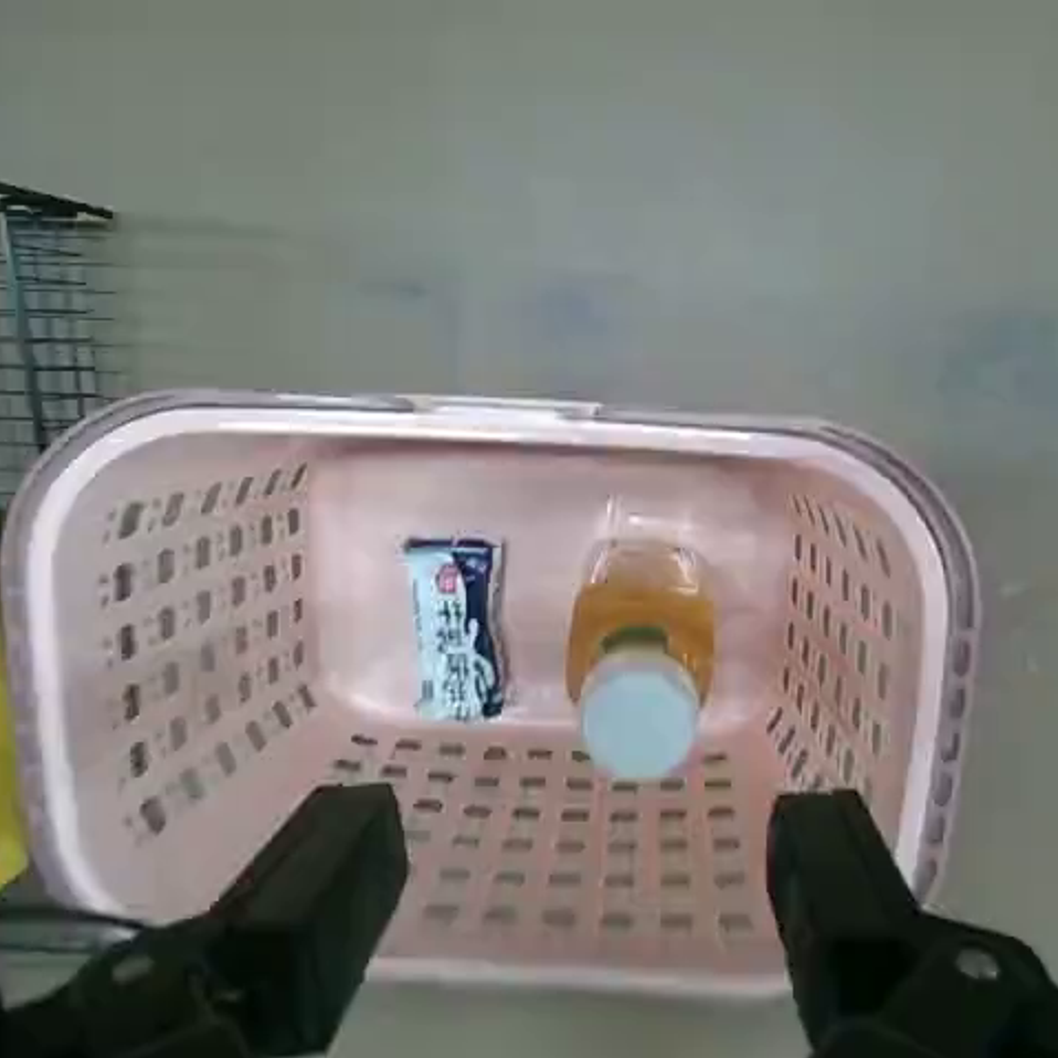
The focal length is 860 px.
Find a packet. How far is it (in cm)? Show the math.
Location: (451, 628)
Opposite edges: (450, 540), (458, 718)
Size in pixels = √((458 - 450)² + (718 - 540)²) = 178 px
Real size ≈ 8.9 cm
Distance from the camera = focal length × real size / size in pixels = 860 × 8.9 / 178 = 43.0 cm
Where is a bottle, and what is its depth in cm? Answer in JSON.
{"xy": [639, 652], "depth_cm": 28.8}
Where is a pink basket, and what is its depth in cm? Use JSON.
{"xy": [69, 661], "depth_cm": 26.8}
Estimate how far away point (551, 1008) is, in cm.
48.5
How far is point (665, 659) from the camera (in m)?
0.288
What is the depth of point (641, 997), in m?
0.483
